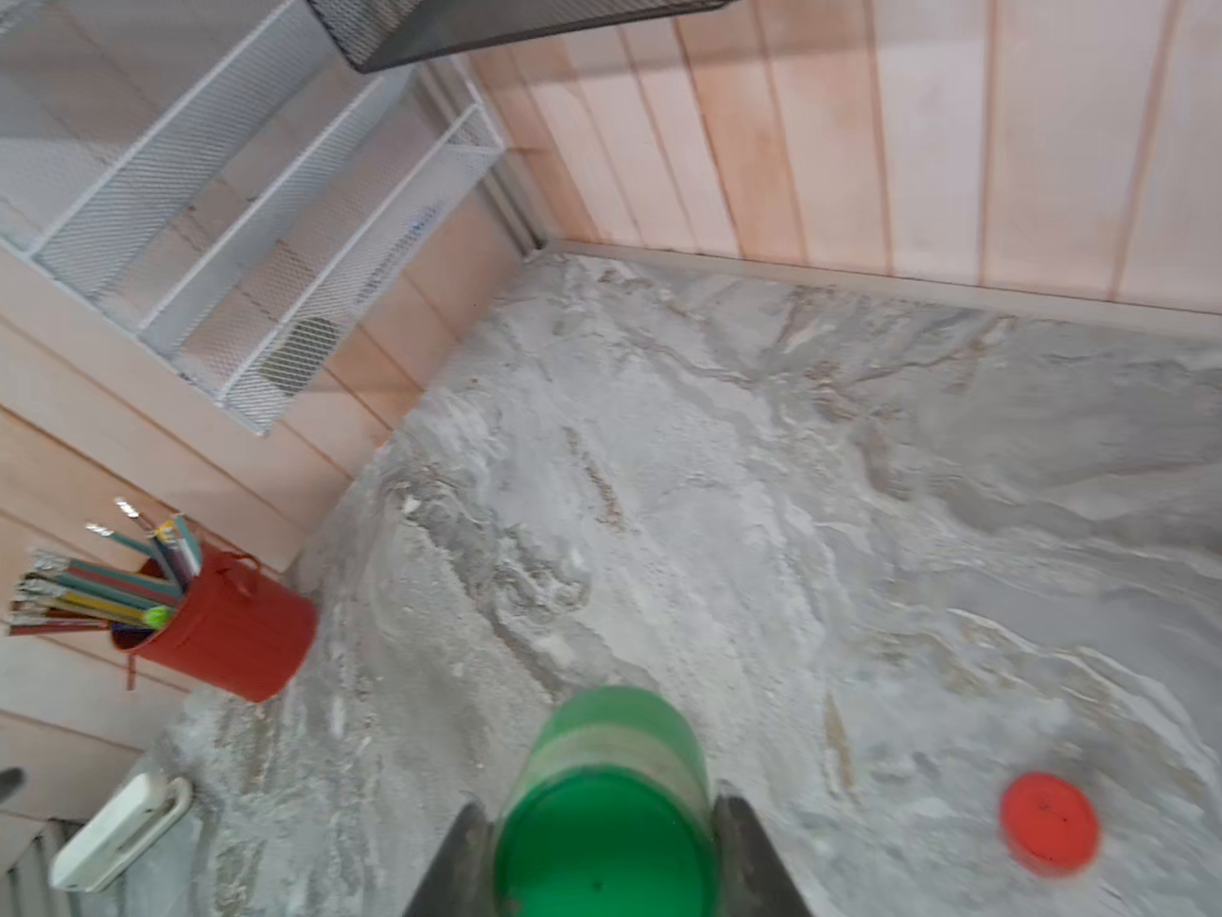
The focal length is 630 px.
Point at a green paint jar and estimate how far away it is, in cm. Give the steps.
Pixel: (602, 857)
Edge pixels: (495, 851), (715, 851)
Size in the image = 715 − 495 = 220 px
Physical size ≈ 2.9 cm
Depth = focal length × physical size / size in the image = 630 × 2.9 / 220 = 8.3 cm
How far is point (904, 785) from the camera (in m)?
0.308
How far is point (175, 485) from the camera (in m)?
0.603
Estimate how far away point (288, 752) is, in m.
0.506
